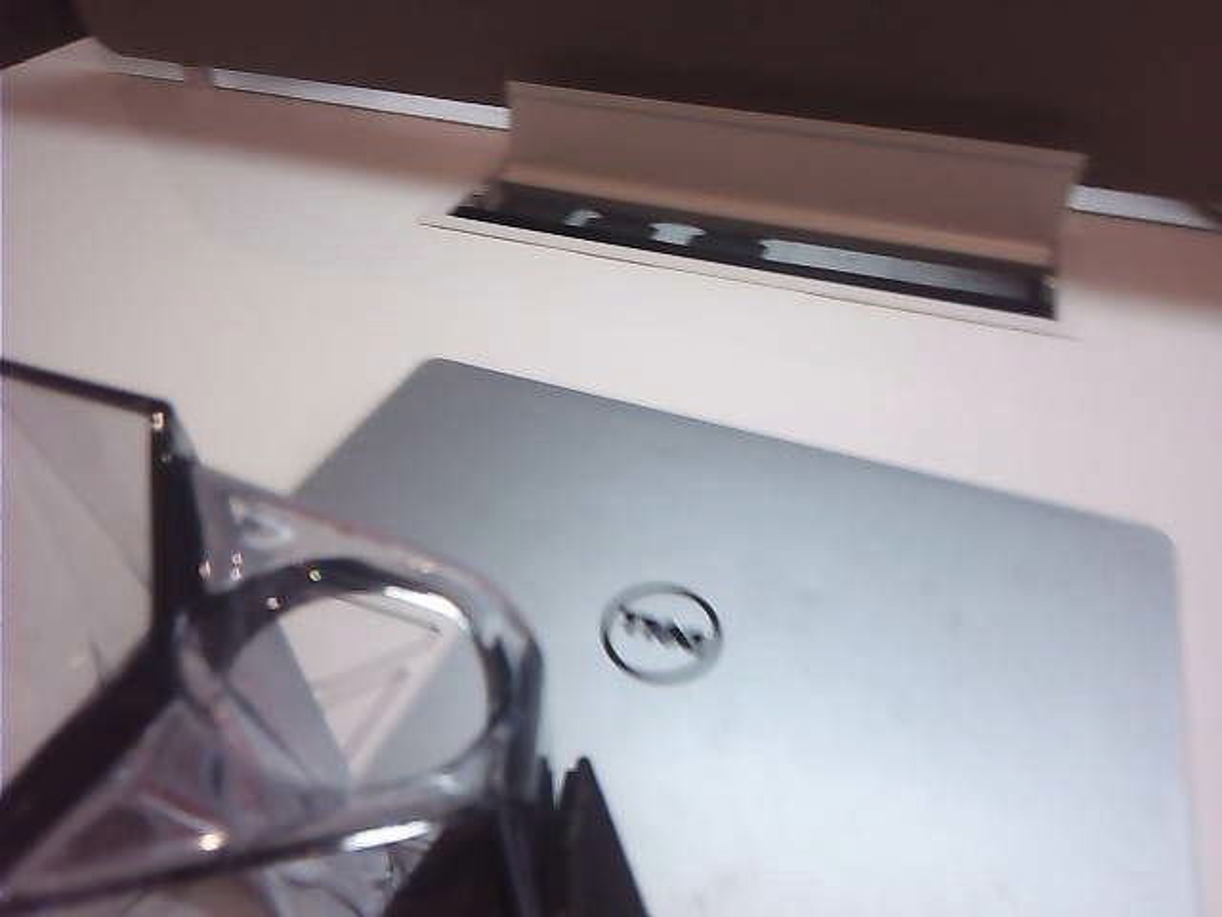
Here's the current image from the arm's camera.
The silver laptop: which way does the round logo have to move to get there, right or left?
right

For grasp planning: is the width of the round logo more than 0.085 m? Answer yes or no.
no

